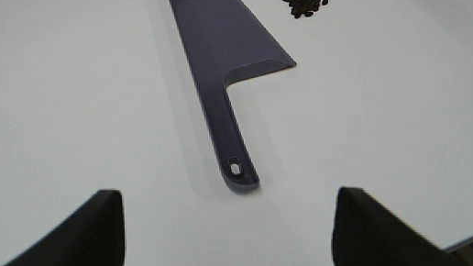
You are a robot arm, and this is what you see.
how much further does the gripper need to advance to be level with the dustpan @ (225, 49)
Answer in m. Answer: Roughly 0.422 m
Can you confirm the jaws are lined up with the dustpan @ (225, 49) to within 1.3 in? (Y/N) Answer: N
